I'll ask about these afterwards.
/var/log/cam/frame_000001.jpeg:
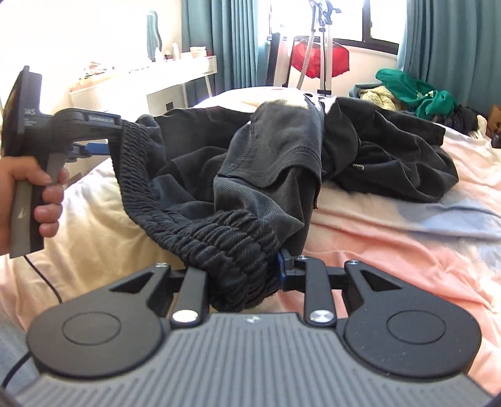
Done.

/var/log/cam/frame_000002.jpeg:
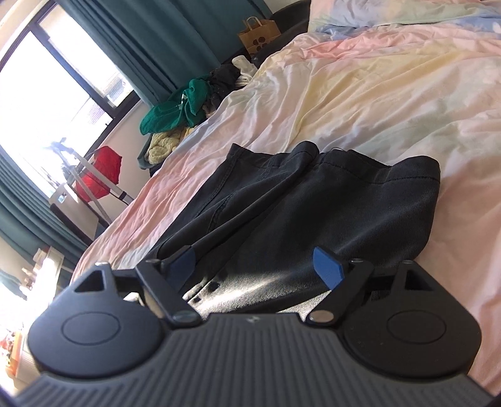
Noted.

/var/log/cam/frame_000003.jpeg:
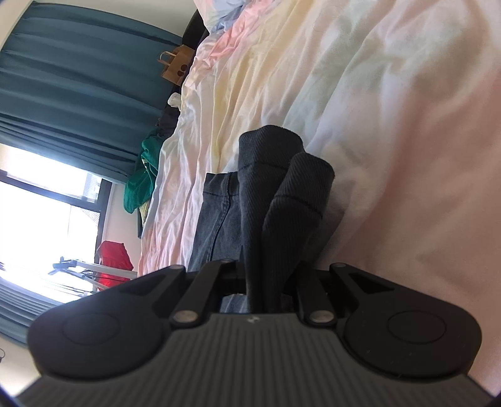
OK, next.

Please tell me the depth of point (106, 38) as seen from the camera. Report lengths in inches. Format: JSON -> {"value_in": 51.1}
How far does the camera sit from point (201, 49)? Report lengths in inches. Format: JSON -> {"value_in": 25.9}
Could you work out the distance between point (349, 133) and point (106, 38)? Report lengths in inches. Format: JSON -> {"value_in": 83.6}
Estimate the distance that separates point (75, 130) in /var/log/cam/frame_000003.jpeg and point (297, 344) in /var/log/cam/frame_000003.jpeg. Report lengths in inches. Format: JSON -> {"value_in": 75.2}
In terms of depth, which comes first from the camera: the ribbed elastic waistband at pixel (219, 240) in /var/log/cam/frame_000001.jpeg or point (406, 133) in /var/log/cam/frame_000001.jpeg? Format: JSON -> {"value": "ribbed elastic waistband at pixel (219, 240) in /var/log/cam/frame_000001.jpeg"}
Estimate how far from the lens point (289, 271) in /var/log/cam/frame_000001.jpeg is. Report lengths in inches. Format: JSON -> {"value_in": 3.9}
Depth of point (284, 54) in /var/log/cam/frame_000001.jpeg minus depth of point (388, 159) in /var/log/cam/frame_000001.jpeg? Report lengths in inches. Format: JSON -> {"value_in": 31.3}
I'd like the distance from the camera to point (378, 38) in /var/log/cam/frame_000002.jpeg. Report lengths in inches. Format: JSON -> {"value_in": 17.8}
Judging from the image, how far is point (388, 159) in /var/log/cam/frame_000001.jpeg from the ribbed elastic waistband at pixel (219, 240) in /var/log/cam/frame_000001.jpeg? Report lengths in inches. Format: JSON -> {"value_in": 13.0}
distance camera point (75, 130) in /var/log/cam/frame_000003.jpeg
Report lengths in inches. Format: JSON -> {"value_in": 51.5}
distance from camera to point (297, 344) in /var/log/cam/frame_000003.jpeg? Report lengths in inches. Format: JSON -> {"value_in": 1.8}
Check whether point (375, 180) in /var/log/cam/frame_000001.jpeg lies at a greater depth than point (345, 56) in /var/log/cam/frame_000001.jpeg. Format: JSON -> {"value": false}
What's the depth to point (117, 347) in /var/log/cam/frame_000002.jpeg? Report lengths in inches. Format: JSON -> {"value_in": 1.7}
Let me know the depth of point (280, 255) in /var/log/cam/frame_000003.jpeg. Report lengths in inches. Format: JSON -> {"value_in": 3.4}
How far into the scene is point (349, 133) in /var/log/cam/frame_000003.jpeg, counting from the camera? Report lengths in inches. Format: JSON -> {"value_in": 5.7}
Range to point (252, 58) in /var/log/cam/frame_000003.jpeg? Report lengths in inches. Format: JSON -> {"value_in": 14.1}
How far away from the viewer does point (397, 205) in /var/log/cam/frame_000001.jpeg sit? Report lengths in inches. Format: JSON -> {"value_in": 12.5}
